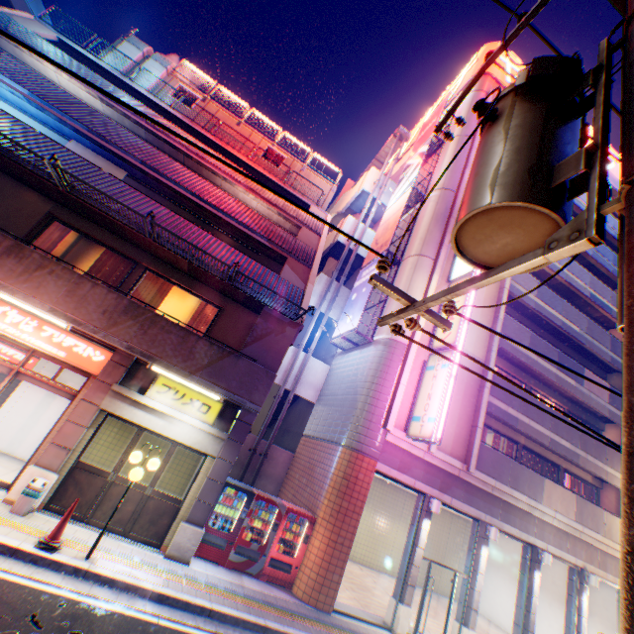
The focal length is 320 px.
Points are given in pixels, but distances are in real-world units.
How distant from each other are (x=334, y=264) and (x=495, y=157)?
2038 cm

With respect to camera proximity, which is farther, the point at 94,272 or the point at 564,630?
the point at 564,630

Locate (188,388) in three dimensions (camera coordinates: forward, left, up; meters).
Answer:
(9.53, 3.86, -2.16)

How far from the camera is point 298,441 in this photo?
607 inches

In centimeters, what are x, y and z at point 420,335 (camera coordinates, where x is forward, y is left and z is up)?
(1287, -420, -74)

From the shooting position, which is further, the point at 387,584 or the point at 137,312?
the point at 387,584

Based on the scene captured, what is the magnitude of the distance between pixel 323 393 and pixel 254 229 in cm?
841

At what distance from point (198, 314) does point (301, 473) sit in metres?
7.86

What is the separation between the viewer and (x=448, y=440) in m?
12.5

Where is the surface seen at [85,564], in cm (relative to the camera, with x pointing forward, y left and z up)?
(656, 479, -512)

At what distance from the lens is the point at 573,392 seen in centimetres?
1577

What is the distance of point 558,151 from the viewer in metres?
2.38

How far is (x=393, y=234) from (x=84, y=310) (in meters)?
13.1

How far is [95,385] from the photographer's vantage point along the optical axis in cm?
870

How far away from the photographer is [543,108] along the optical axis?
2576mm

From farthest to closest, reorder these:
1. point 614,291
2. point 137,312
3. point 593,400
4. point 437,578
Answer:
1. point 614,291
2. point 437,578
3. point 593,400
4. point 137,312

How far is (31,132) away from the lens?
31.7 feet

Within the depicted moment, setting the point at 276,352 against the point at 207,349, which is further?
the point at 276,352

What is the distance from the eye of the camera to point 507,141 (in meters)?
2.53

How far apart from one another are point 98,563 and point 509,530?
14.0 meters

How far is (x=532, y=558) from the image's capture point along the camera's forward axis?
12859 millimetres

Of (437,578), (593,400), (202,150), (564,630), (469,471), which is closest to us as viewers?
(202,150)

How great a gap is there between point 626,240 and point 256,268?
10396 mm
